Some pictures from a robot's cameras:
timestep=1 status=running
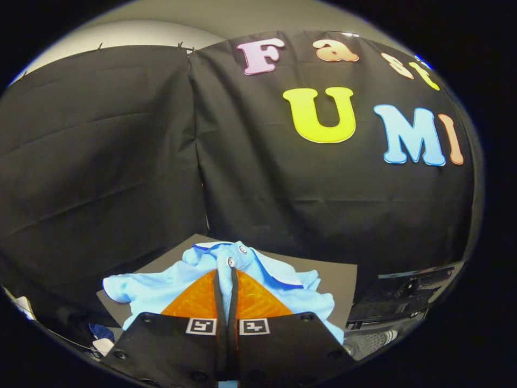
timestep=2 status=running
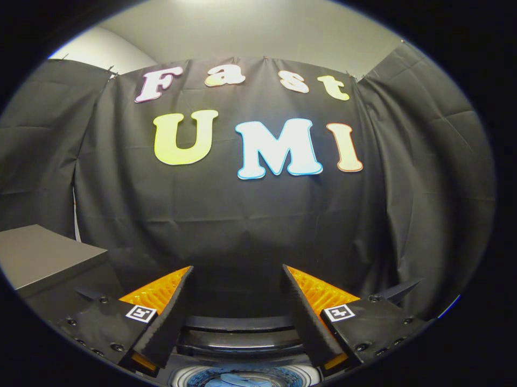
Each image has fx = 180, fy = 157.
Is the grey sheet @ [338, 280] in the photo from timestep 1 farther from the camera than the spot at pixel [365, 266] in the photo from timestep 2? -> No.
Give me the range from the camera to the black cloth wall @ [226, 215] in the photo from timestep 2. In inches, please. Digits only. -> 27.3
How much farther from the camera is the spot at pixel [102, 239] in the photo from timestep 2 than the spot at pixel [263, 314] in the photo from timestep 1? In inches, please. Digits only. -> 20.6
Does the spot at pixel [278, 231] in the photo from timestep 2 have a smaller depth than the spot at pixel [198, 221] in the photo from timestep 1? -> Yes.
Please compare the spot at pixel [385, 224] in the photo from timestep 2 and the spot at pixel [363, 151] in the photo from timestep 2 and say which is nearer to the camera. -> spot at pixel [385, 224] in the photo from timestep 2
